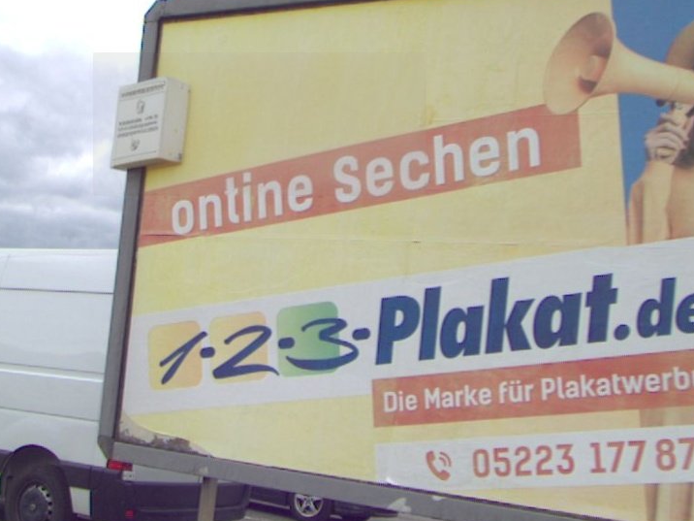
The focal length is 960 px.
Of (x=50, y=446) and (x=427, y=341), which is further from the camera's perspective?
(x=50, y=446)

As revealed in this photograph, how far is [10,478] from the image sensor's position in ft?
25.3

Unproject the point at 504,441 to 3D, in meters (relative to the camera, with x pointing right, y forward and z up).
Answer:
(0.78, 4.87, -0.88)

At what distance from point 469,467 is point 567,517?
540 millimetres

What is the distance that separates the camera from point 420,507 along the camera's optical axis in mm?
4894

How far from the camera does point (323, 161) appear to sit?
551 centimetres

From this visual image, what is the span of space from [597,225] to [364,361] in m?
1.33

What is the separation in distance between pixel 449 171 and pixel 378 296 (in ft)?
2.36

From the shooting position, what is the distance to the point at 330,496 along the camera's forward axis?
5094 mm

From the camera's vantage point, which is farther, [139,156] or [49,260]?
[49,260]

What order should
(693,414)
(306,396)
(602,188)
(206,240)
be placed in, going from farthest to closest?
(206,240), (306,396), (602,188), (693,414)

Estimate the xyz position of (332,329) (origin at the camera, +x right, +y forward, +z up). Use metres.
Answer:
(-0.09, 5.31, -0.36)

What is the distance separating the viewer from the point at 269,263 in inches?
218

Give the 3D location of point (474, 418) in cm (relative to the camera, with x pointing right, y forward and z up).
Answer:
(64, 495, -78)

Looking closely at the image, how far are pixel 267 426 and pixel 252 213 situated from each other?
1194 mm

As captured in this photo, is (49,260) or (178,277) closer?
(178,277)

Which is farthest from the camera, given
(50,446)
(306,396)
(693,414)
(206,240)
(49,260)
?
(49,260)

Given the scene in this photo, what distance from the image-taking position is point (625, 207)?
4.88 meters

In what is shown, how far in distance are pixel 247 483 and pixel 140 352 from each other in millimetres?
1098

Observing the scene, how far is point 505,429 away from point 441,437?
33 centimetres

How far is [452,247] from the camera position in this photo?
5161 mm

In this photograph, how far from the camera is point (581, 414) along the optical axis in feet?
15.6

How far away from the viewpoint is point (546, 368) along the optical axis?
4.88 meters
